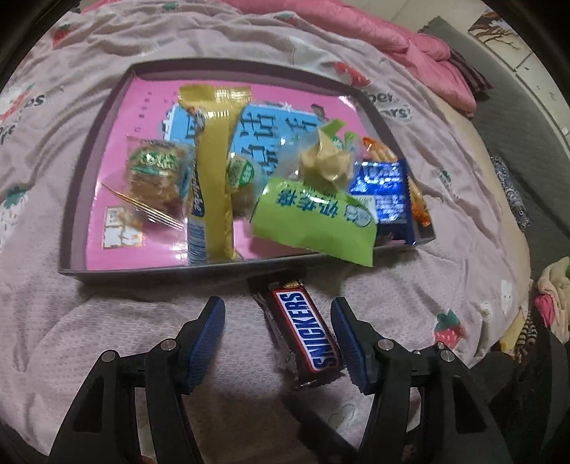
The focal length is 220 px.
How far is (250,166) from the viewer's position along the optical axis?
0.14 meters

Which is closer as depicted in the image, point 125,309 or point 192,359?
point 192,359

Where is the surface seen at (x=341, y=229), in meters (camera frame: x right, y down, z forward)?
(0.036, -0.009, 0.126)

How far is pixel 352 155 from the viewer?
0.425 feet

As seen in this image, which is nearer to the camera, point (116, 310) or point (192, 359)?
point (192, 359)

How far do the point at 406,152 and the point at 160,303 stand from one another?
335 mm

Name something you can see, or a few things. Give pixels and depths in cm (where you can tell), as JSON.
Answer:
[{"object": "tray", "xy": [72, 200]}, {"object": "bar", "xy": [303, 330], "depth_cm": 11.9}]

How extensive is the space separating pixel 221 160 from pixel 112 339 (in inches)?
4.92

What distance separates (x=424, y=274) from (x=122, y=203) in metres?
0.28

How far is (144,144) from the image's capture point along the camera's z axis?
0.12 m

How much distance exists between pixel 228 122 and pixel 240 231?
76 millimetres

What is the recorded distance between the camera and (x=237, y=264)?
0.11m

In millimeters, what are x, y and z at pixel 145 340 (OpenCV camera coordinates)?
(-83, 59, 107)

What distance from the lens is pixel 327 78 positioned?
22.3 centimetres

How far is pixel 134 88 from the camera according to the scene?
0.15 metres

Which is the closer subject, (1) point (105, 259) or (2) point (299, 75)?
(1) point (105, 259)

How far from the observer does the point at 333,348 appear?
4.41 inches

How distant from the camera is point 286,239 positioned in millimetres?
127
